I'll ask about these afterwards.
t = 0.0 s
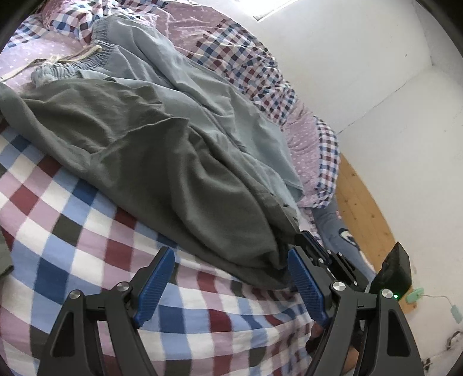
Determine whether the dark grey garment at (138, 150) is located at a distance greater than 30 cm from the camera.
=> Nope
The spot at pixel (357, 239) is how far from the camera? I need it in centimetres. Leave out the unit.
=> 92.1
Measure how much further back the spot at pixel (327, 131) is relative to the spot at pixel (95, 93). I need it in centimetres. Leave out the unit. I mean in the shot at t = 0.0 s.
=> 69.0
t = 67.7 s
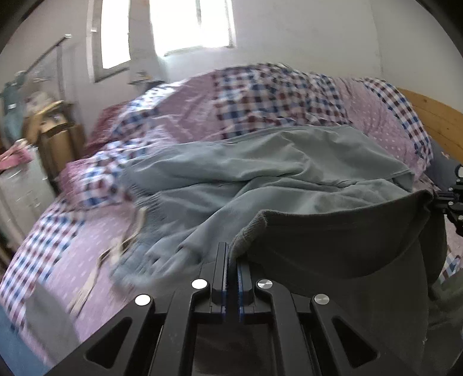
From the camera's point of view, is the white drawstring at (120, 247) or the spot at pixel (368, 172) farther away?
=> spot at pixel (368, 172)
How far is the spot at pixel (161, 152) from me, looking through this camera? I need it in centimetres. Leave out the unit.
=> 40.7
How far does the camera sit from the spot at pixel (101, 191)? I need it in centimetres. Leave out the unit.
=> 39.6
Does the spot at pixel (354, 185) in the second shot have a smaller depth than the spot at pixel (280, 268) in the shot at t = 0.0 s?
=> Nope
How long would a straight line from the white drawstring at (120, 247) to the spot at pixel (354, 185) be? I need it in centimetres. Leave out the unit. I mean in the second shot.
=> 53.1
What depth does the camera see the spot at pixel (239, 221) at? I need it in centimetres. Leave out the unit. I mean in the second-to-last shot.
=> 22.8
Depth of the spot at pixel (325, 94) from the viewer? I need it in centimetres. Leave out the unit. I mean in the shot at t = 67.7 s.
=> 64.9
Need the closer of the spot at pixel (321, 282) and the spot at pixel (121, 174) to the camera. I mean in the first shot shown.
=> spot at pixel (321, 282)
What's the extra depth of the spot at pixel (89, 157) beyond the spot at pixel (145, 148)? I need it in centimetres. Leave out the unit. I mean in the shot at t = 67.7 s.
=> 18.3
